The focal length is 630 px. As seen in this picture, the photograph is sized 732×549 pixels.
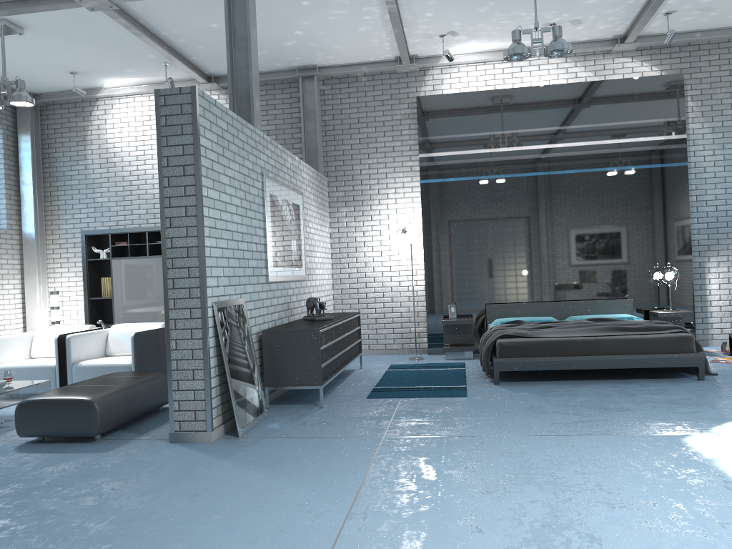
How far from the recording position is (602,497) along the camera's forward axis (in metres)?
3.03

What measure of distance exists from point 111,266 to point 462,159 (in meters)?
5.02

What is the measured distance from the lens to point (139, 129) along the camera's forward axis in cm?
930

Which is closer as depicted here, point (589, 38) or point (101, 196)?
point (589, 38)

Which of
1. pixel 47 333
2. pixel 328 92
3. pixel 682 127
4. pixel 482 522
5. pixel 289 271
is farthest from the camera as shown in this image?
pixel 328 92

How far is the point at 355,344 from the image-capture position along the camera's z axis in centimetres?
722

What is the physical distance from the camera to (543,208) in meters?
8.32

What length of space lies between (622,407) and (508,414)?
908 millimetres

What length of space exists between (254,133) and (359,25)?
244 centimetres

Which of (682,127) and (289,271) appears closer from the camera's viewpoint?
(289,271)

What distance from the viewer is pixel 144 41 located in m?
7.19

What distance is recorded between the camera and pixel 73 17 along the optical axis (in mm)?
6742

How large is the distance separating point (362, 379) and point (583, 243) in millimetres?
3553

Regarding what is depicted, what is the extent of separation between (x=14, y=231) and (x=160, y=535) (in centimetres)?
786

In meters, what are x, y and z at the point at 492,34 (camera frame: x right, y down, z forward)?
(1.55, -2.95, 7.79)

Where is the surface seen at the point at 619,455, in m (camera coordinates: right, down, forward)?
(1.47, 1.05, 3.69)

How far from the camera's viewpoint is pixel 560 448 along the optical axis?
3890 millimetres

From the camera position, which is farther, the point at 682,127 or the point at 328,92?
the point at 328,92

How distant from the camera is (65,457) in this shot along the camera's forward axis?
420 centimetres

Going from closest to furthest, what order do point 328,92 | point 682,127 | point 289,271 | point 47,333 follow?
point 289,271 < point 47,333 < point 682,127 < point 328,92

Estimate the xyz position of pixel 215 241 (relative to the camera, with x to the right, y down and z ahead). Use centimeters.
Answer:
(-111, -25, 468)

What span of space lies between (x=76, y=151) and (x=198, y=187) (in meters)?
6.04

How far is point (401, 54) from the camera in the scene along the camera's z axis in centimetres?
800
